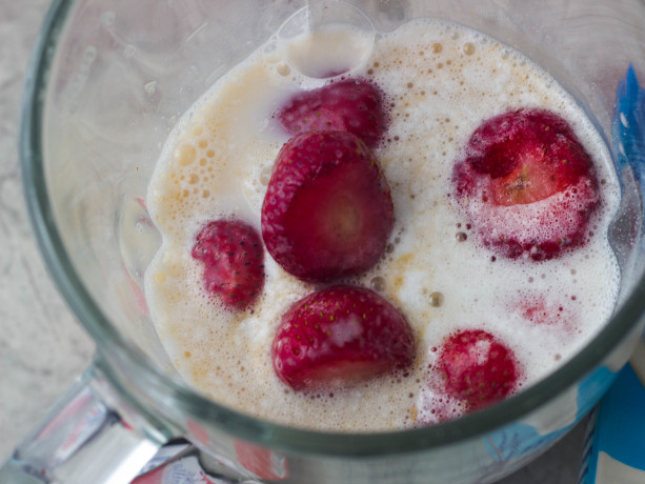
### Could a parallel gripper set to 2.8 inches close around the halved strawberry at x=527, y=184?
Yes.

